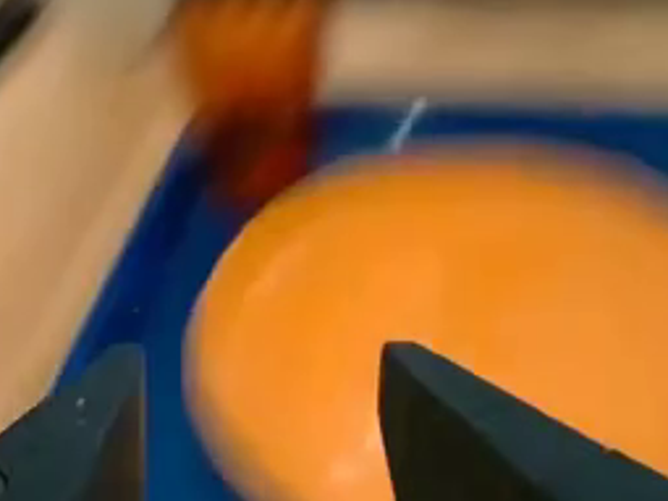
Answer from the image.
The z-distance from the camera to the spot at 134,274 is 424 mm.
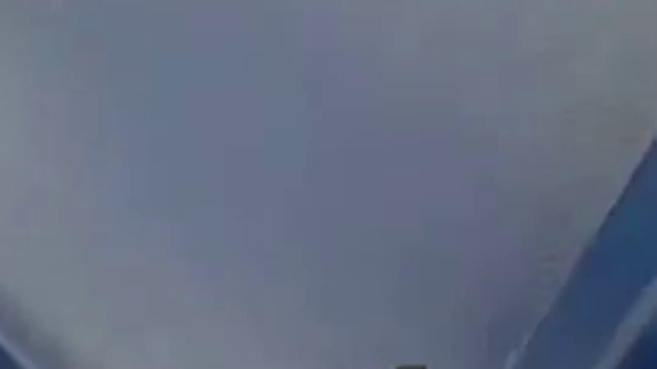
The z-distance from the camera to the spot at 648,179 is 102 mm.
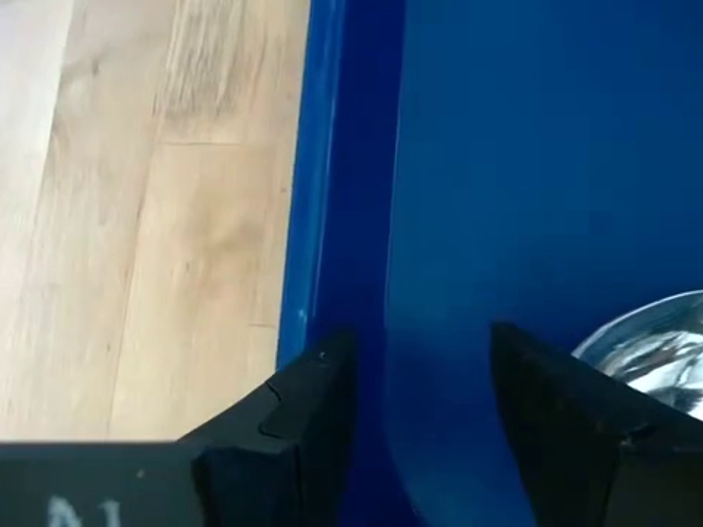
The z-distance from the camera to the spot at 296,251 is 118 mm.
